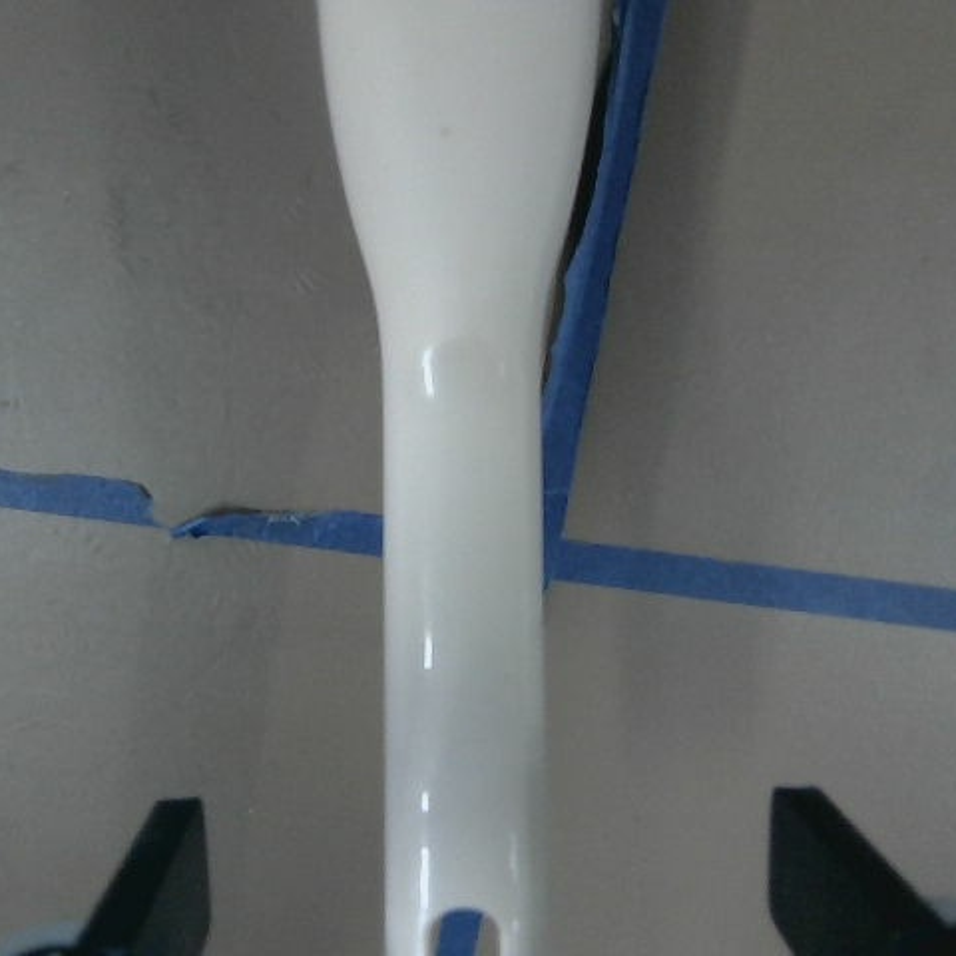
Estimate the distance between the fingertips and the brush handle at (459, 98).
4.5 in
